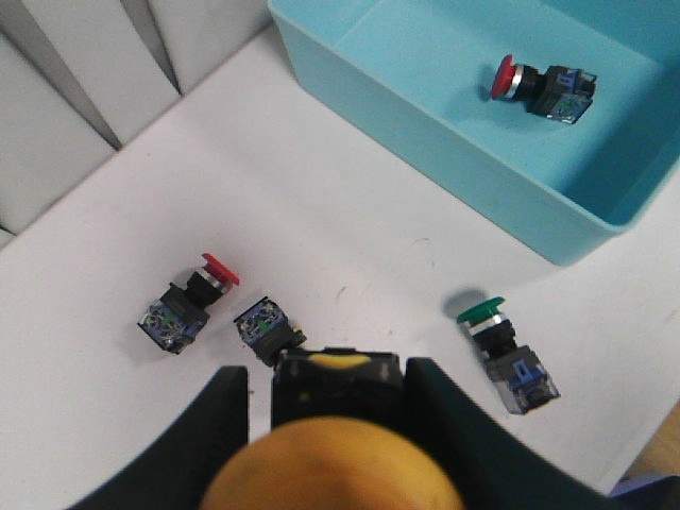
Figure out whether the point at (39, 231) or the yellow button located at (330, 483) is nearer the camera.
The yellow button located at (330, 483).
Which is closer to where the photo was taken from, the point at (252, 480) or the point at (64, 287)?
The point at (252, 480).
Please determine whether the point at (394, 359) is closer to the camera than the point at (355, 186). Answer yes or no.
Yes.
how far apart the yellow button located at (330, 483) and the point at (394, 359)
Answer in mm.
30 mm.
